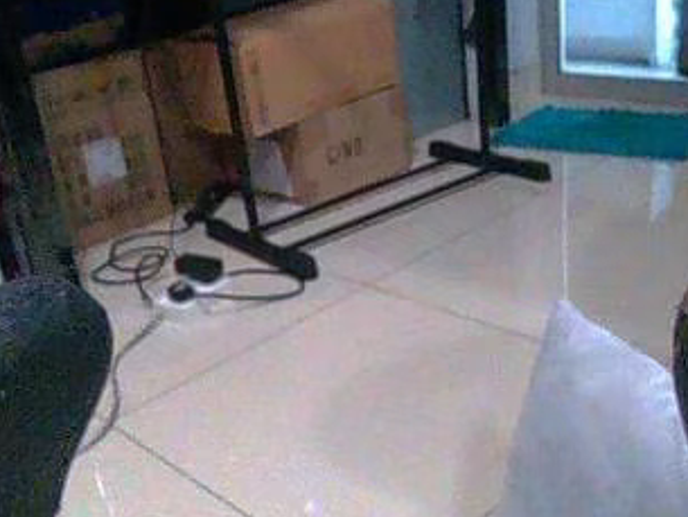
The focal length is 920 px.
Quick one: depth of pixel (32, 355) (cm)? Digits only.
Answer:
7.8
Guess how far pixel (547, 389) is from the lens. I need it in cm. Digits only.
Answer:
69.8
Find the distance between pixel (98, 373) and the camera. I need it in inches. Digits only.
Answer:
3.8
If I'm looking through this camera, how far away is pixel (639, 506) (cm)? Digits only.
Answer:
57.7
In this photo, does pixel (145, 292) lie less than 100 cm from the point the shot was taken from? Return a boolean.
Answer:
False
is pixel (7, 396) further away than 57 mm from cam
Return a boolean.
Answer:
True
